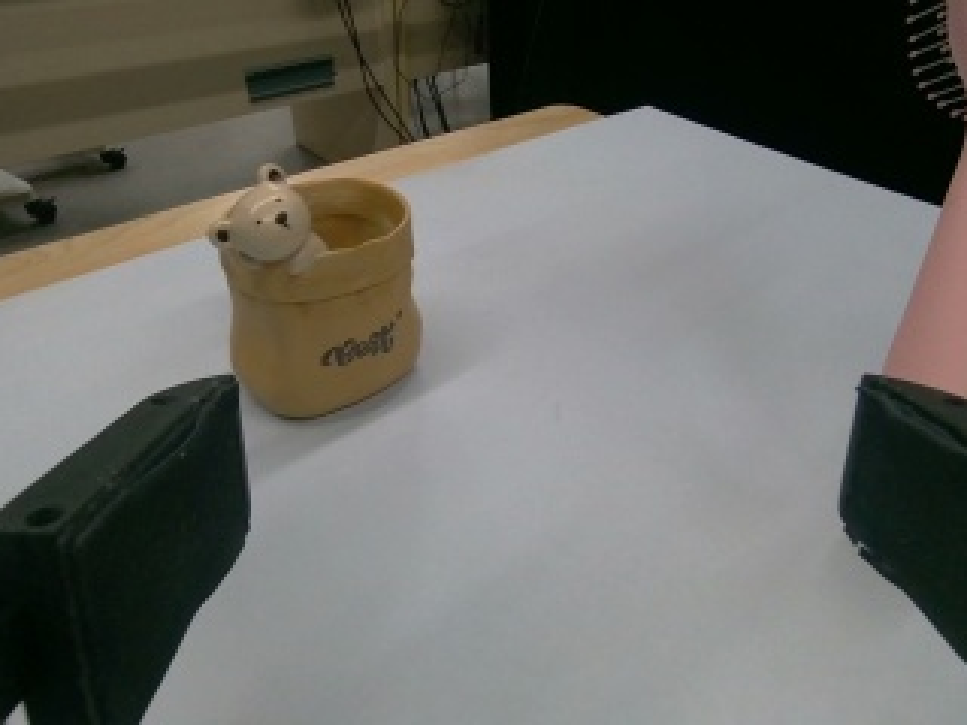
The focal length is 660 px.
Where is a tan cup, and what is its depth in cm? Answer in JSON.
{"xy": [327, 324], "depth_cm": 25.6}
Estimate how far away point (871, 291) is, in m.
0.370
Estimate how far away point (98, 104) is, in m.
1.266
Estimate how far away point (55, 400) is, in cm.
29.1
